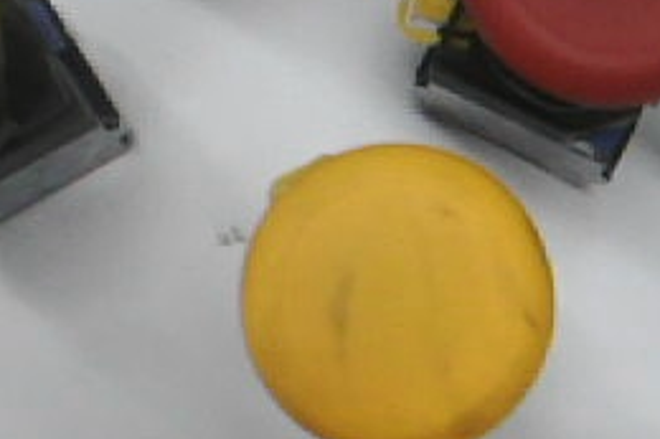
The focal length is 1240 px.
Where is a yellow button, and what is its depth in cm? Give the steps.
Location: (397, 285)
Opposite edges: (244, 301), (552, 301)
Size in the image = 552 − 244 = 308 px
Actual size ≈ 3.7 cm
Distance from the camera = focal length × actual size / size in the image = 1240 × 3.7 / 308 = 14.9 cm
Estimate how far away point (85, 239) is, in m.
0.216
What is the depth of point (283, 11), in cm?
21.9
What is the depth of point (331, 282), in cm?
14.9
